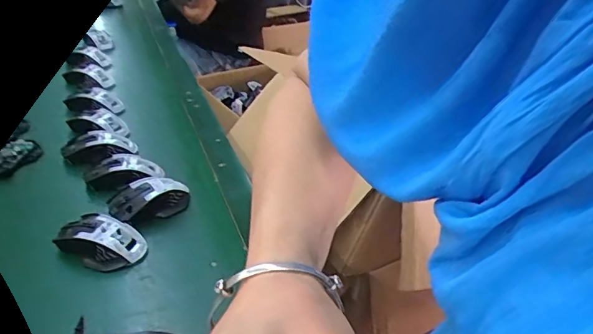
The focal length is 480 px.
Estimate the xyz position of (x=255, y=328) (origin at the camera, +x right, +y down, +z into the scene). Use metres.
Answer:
(-0.014, 0.056, 0.165)

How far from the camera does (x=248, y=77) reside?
1.643 metres

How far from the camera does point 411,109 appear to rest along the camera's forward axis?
20.5cm

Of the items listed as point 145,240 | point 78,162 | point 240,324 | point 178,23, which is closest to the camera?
point 240,324

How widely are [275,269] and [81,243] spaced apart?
1.544 ft

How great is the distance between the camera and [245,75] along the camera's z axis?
64.04 inches

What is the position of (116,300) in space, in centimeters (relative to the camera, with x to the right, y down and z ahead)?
(-21.0, 15.5, 55.3)

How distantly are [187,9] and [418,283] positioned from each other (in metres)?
1.122

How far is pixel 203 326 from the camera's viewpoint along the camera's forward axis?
53.0 centimetres

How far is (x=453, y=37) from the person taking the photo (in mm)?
181

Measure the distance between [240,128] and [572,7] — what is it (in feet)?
2.600

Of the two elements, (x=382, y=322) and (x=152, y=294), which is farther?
(x=382, y=322)

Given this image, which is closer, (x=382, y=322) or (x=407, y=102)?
(x=407, y=102)

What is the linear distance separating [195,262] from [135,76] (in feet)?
1.966

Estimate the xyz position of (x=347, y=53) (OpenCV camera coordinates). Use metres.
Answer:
(0.026, -0.058, 0.244)

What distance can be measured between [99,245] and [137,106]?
1.472 feet

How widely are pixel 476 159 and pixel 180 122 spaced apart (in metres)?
0.836

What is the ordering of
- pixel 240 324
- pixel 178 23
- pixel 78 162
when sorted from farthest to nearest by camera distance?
pixel 178 23
pixel 78 162
pixel 240 324

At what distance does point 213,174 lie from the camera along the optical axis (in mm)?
782

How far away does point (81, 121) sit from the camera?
84.4 centimetres

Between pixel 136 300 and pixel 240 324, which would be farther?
pixel 136 300

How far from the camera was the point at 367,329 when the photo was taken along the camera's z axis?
897 millimetres

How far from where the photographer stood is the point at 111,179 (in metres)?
0.714
